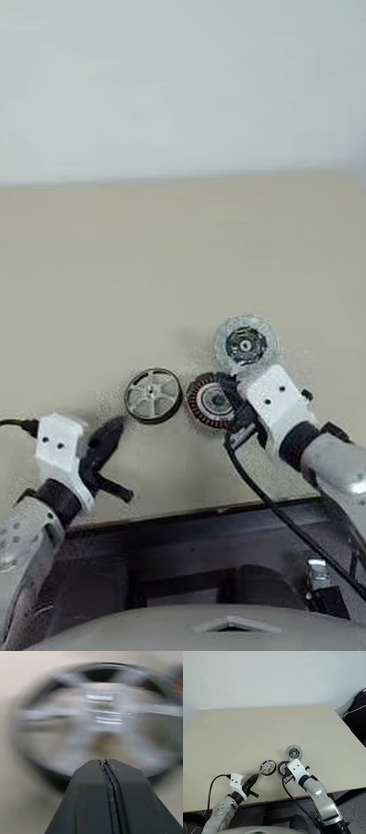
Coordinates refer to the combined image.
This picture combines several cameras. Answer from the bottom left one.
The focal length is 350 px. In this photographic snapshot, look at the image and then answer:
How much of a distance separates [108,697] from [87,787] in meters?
0.10

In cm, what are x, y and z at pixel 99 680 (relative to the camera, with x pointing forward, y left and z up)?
(18.6, -0.4, 3.3)

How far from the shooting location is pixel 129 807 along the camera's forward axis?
7.0 cm

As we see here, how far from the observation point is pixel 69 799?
0.07 m

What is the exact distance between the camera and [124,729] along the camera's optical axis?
161mm

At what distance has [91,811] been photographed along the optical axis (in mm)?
68

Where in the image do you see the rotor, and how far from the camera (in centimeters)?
(96, 728), 15.5 centimeters

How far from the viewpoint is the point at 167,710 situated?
7.02 inches

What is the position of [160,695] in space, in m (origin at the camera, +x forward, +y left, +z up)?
(0.189, -0.037, 0.025)

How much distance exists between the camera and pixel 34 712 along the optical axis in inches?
6.50

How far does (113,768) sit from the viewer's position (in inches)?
3.35

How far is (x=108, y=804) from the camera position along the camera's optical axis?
0.07 meters

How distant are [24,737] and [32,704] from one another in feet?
0.07

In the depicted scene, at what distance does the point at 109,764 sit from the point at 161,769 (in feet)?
0.24
